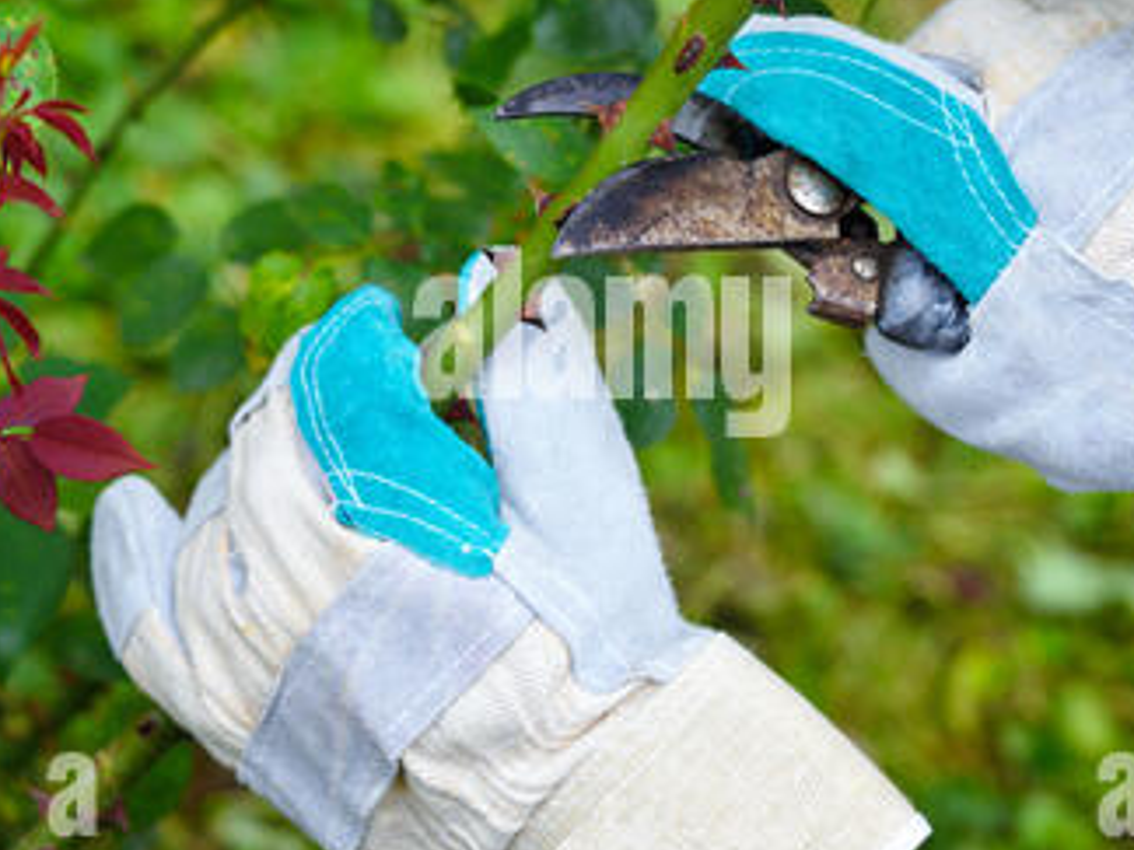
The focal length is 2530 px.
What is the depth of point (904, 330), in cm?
61.1
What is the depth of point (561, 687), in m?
0.622
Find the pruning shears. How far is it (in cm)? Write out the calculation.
Pixel: (750, 215)
Edges: (509, 99), (967, 316)
Apparent size = √((967 − 509)² + (316 − 99)²) = 507 px
Real size ≈ 12.2 cm
Depth = focal length × real size / apparent size = 2530 × 12.2 / 507 = 60.9 cm
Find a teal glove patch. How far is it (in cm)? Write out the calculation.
Pixel: (887, 141)
Edges: (740, 36), (1020, 243)
Apparent size = √((1020 − 740)² + (243 − 36)²) = 348 px
Real size ≈ 8.3 cm
Depth = focal length × real size / apparent size = 2530 × 8.3 / 348 = 60.3 cm
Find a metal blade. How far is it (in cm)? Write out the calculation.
Pixel: (698, 208)
Edges: (565, 222), (852, 204)
Apparent size = √((852 − 565)² + (222 − 204)²) = 288 px
Real size ≈ 6.8 cm
Depth = focal length × real size / apparent size = 2530 × 6.8 / 288 = 59.7 cm
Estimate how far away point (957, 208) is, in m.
0.600
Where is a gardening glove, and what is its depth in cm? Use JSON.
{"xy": [467, 631], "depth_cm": 61.8}
